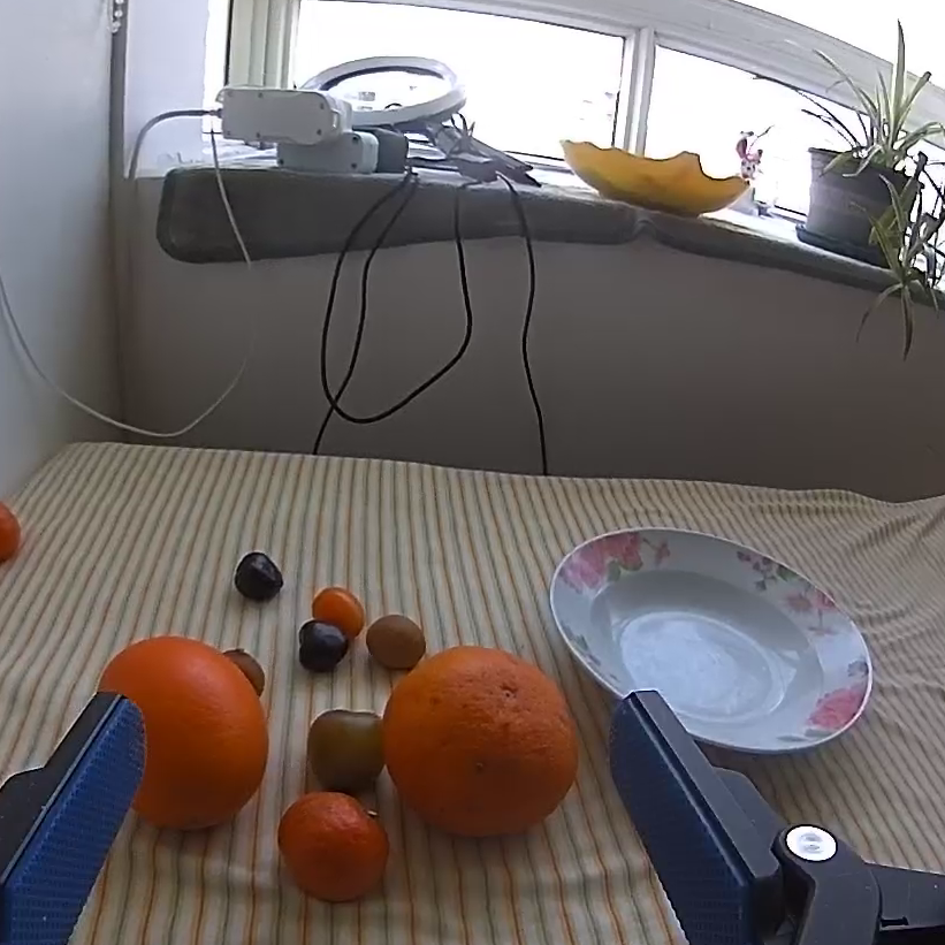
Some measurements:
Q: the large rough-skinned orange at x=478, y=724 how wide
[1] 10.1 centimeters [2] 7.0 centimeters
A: 2
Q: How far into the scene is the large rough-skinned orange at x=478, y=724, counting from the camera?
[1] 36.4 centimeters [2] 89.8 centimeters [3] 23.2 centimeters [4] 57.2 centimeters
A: 3
